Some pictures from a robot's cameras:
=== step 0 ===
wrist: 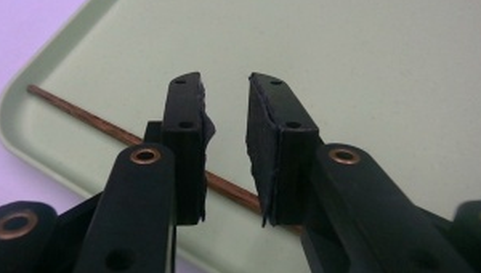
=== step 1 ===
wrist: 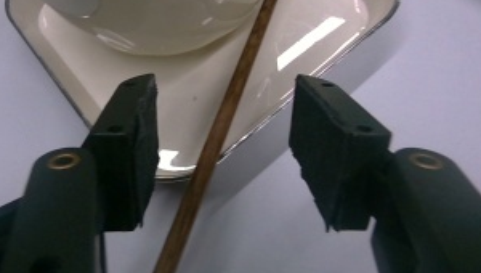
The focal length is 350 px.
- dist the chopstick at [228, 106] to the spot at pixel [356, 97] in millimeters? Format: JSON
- {"estimate_mm": 56}
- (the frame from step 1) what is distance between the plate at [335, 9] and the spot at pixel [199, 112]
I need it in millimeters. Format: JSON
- {"estimate_mm": 88}
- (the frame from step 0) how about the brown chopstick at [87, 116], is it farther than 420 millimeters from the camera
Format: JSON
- {"estimate": false}
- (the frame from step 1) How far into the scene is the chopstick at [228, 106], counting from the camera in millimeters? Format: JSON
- {"estimate_mm": 151}
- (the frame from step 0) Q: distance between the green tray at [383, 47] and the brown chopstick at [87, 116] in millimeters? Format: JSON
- {"estimate_mm": 163}
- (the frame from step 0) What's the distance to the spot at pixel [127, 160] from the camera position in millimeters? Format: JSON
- {"estimate_mm": 72}
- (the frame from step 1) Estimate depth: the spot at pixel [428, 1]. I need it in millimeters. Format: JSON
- {"estimate_mm": 179}
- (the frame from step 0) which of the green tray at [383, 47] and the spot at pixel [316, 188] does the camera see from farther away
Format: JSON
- {"estimate": "green tray at [383, 47]"}
